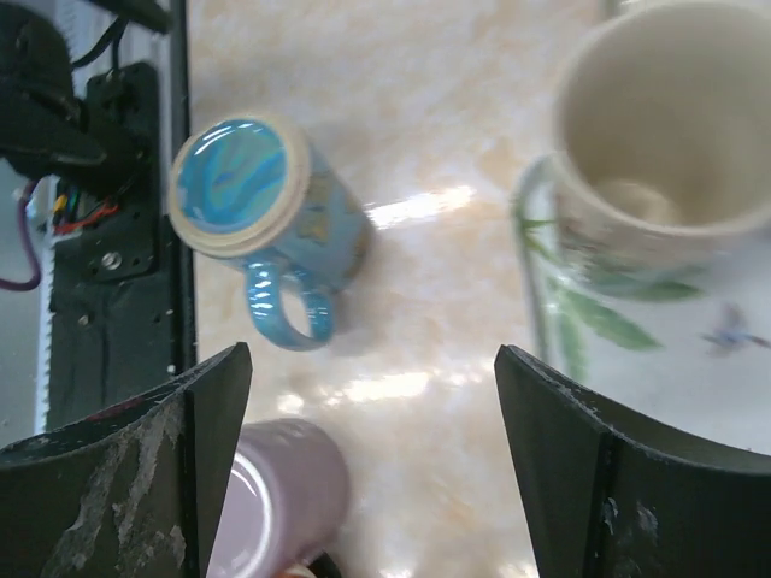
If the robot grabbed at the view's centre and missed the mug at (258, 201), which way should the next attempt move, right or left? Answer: Left
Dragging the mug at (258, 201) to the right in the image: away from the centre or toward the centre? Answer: Toward the centre
